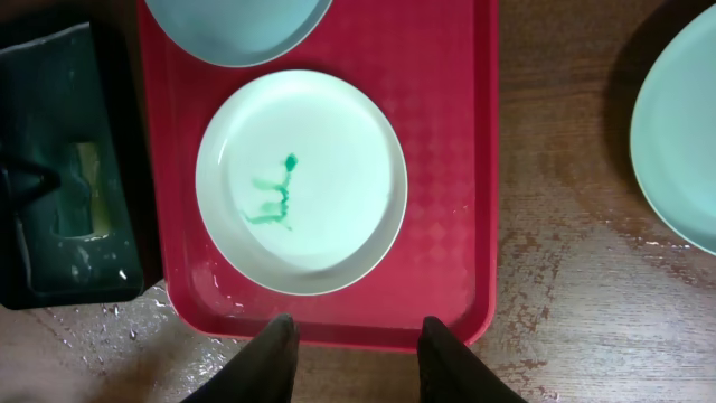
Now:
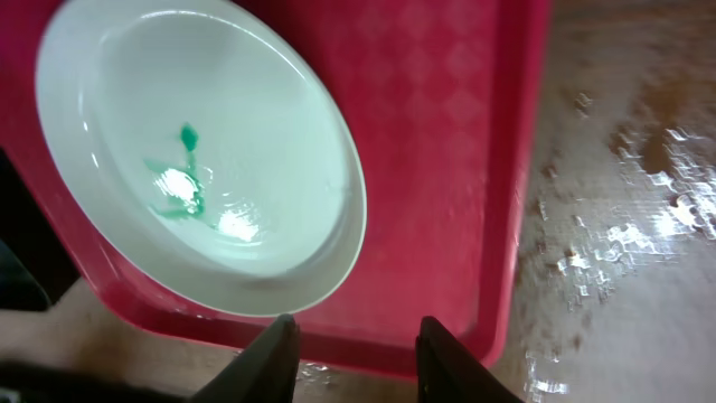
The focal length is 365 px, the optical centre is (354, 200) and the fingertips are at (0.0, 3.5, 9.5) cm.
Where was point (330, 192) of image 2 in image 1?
[379, 198]
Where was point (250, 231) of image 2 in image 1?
[314, 231]
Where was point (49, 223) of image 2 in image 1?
[159, 234]
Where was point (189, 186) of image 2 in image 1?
[279, 197]
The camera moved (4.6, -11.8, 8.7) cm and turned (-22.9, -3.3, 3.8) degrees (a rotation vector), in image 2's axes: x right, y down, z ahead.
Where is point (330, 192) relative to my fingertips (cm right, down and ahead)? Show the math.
In image 1: (379, 198)
Lens distortion: small
With the camera's turn undone = (379, 198) rotated by (22.9, 3.3, -3.8) degrees = (398, 40)
Parallax in y = 40 - 192 = -152 px
Pixels from centre = 40 - 200 = -160 px
Depth = (focal length * move down - pixels from centre * move ahead) / parallax = (365 * (-11.8) - (-160) * 8.7) / (-152) = (-4307 - (-1392)) / (-152) = -2915 / (-152) = 19.2 cm
Right of the camera = (x - centre x) * depth / focal length = (330 - 354) * 19.2 / 365 = -1.3 cm
Down from the camera = (y - centre y) * depth / focal length = (192 - 200) * 19.2 / 365 = -0.4 cm
Offset = (right, down, depth) - fingertips = (-1.3, -0.4, 19.2) - (0.0, 3.5, 9.5) = (-1.3, -3.9, 9.7) cm
Between the fingers? no
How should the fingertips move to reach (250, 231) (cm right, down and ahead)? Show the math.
In image 1: (314, 231)
Lens distortion: small
With the camera's turn undone = (314, 231) rotated by (22.9, 3.3, -3.8) degrees = (331, 83)
Parallax in y = 83 - 231 = -148 px
Pixels from centre = 83 - 200 = -117 px
Depth = (focal length * move down - pixels from centre * move ahead) / parallax = (365 * (-11.8) - (-117) * 8.7) / (-148) = (-4307 - (-1017.9)) / (-148) = -3289.1 / (-148) = 22.2 cm
Right of the camera = (x - centre x) * depth / focal length = (250 - 354) * 22.2 / 365 = -6.3 cm
Down from the camera = (y - centre y) * depth / focal length = (231 - 200) * 22.2 / 365 = 1.9 cm
Offset = (right, down, depth) - fingertips = (-6.3, 1.9, 22.2) - (0.0, 3.5, 9.5) = (-6.3, -1.6, 12.7) cm
Between the fingers? no
